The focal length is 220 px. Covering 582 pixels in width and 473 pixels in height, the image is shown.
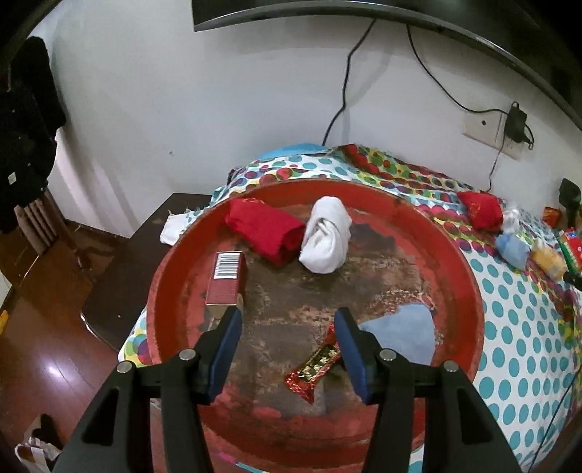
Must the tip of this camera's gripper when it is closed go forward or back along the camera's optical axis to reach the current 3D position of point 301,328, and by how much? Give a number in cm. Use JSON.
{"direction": "forward", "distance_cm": 6.3}

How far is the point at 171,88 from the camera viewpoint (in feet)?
1.326

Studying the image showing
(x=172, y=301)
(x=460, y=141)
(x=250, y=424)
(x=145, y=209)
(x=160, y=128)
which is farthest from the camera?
(x=145, y=209)

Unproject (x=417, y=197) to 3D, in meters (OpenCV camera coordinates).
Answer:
(0.223, -0.092, 0.327)

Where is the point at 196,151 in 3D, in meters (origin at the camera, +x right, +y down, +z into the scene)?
(-0.249, -0.273, 0.534)

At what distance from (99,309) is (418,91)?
80.2cm

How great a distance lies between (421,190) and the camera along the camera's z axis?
1.123 feet

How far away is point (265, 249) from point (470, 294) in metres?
0.216

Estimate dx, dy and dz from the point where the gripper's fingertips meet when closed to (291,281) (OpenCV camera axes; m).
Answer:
(0.004, -0.003, 0.099)

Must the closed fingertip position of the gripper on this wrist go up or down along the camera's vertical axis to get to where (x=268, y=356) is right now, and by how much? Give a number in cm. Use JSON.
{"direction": "down", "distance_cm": 5.6}

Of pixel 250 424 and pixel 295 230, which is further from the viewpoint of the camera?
pixel 295 230

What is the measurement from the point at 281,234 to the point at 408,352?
153 mm

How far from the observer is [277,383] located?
15.9cm

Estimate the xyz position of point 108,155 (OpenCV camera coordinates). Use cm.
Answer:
(-73.5, -39.2, 63.4)

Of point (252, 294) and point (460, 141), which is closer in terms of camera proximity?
point (252, 294)

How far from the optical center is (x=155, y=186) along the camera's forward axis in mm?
684

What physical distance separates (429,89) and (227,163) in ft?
1.659

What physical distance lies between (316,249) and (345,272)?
60mm

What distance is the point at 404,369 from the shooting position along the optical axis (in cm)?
6.3

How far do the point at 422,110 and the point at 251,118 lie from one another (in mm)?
361

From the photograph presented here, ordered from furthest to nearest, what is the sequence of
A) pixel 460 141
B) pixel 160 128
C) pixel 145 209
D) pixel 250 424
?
pixel 145 209 → pixel 160 128 → pixel 460 141 → pixel 250 424

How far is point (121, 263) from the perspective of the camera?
454mm

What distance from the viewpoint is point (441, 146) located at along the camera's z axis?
34.0 centimetres

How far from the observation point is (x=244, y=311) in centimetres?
20.6

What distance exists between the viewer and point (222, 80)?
14.74 inches

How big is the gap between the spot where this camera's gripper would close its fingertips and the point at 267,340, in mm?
74
